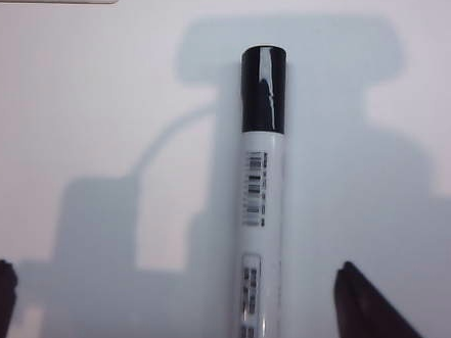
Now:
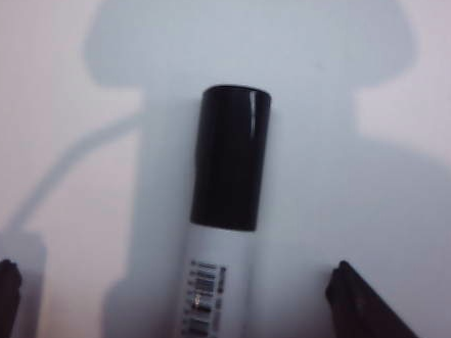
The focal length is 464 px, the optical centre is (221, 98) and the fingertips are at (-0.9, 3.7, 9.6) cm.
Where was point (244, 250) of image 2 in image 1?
[278, 144]
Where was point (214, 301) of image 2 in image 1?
[262, 173]
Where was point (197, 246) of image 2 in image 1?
[248, 144]
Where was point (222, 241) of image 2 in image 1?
[263, 139]
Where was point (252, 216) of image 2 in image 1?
[280, 125]
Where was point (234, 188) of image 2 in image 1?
[267, 107]
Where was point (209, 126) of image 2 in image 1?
[248, 72]
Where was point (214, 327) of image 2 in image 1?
[263, 187]
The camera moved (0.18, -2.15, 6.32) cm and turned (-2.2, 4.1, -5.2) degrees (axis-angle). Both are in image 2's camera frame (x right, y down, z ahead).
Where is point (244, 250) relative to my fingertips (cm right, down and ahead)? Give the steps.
Match in image 1: (278, 144)
Lens distortion: small
Corrected for the turn = (278, 144) rotated by (2.2, -4.1, 5.2) degrees = (241, 129)
Parallax in y = 129 − 250 = -121 px
Pixels from centre = 129 − 98 = 31 px
Depth = (focal length × move down − pixels from centre × move ahead) ÷ parallax = (464 × (-2.15) − 31 × 6.32) ÷ (-121) = (-997.6 − 195.92) ÷ (-121) = -1193.52 ÷ (-121) = 9.9 cm
Right of the camera = (x − centre x) × depth ÷ focal length = (244 − 221) × 9.9 ÷ 464 = 0.5 cm
Down from the camera = (y − centre y) × depth ÷ focal length = (250 − 98) × 9.9 ÷ 464 = 3.2 cm
From the fingertips = (right, down, depth) − fingertips = (0.5, 3.2, 9.9) − (-0.9, 3.7, 9.6) = (1.4, -0.5, 0.3) cm
If I closed now, would that point be between the fingertips? maybe
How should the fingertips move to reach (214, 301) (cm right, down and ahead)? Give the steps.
Match in image 1: (262, 173)
Lens distortion: small
Corrected for the turn = (262, 173) rotated by (2.2, -4.1, 5.2) degrees = (223, 156)
Parallax in y = 156 − 301 = -145 px
Pixels from centre = 156 − 98 = 58 px
Depth = (focal length × move down − pixels from centre × move ahead) ÷ parallax = (464 × (-2.15) − 58 × 6.32) ÷ (-145) = (-997.6 − 366.56) ÷ (-145) = -1364.16 ÷ (-145) = 9.4 cm
Right of the camera = (x − centre x) × depth ÷ focal length = (214 − 221) × 9.4 ÷ 464 = -0.1 cm
Down from the camera = (y − centre y) × depth ÷ focal length = (301 − 98) × 9.4 ÷ 464 = 4.1 cm
From the fingertips = (right, down, depth) − fingertips = (-0.1, 4.1, 9.4) − (-0.9, 3.7, 9.6) = (0.8, 0.4, -0.2) cm
If I closed now, would that point be between the fingertips? yes
